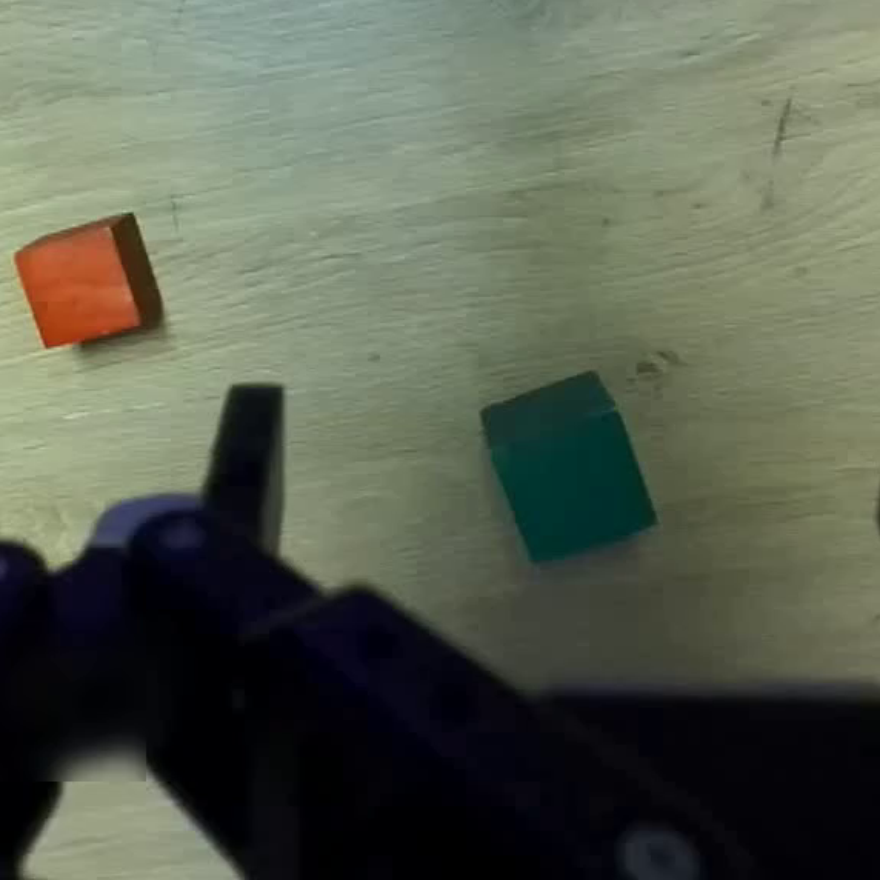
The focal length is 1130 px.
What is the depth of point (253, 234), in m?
0.447
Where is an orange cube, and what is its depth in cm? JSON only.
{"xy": [79, 266], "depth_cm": 41.7}
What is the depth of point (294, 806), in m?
0.100
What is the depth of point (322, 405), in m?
0.462
